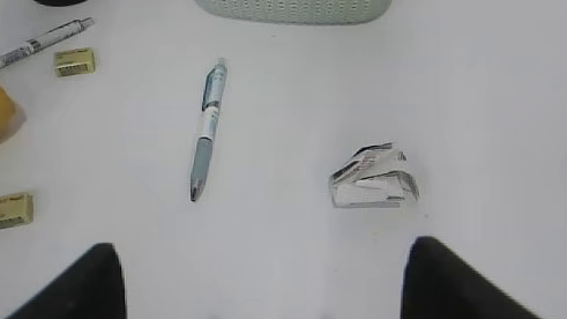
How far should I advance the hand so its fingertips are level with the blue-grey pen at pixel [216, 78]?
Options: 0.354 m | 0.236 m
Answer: 0.354 m
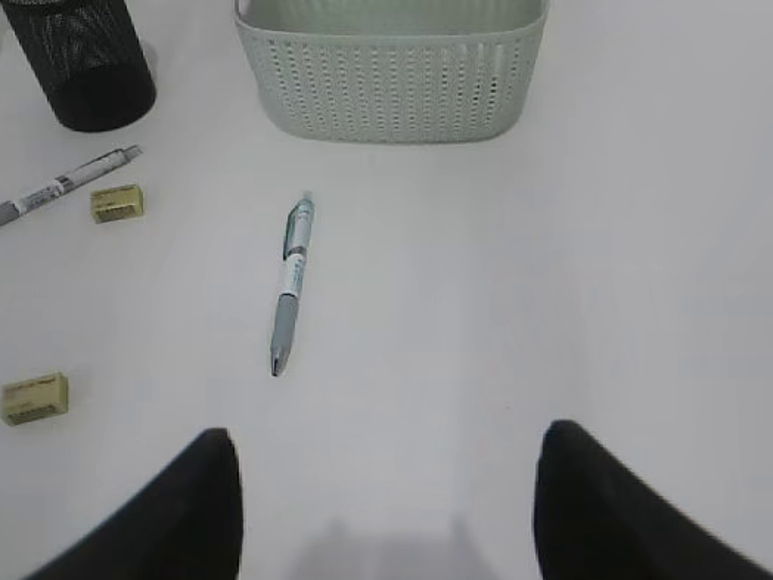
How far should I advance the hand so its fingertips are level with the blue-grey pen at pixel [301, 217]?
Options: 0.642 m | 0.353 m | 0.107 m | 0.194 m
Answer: 0.353 m
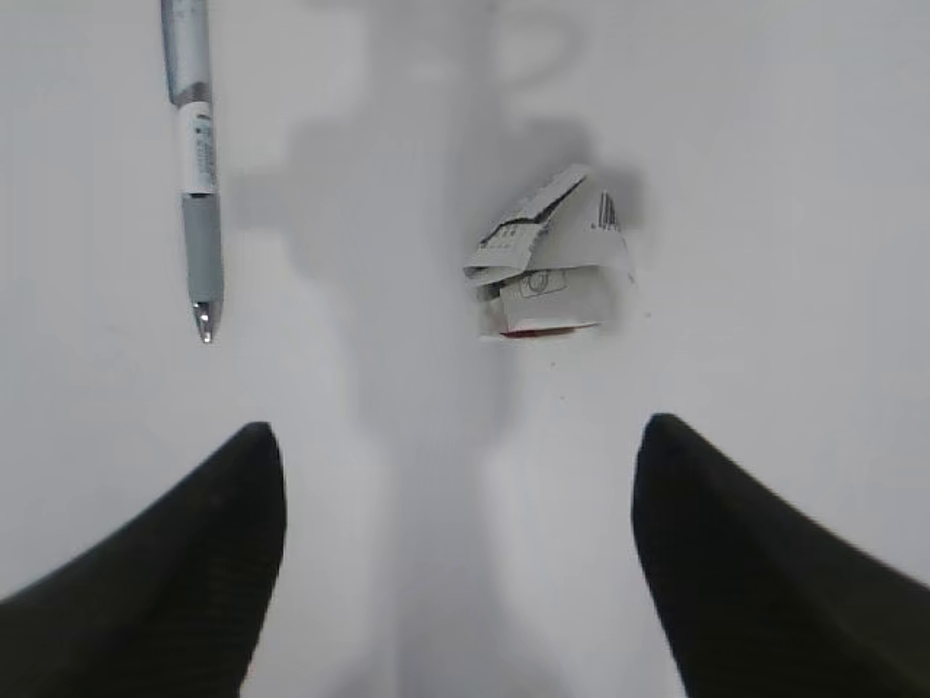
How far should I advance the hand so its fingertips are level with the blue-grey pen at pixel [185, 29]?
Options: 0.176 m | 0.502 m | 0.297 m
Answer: 0.176 m
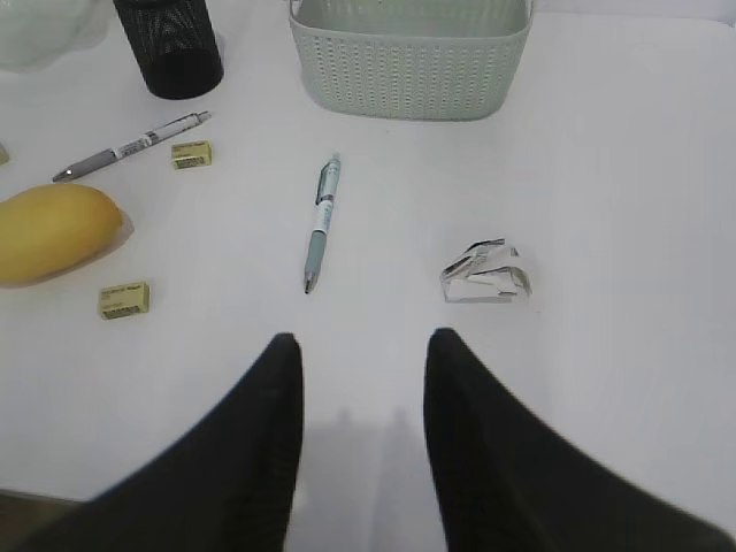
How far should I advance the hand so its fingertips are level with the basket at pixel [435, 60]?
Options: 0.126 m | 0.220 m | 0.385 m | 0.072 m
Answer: 0.385 m
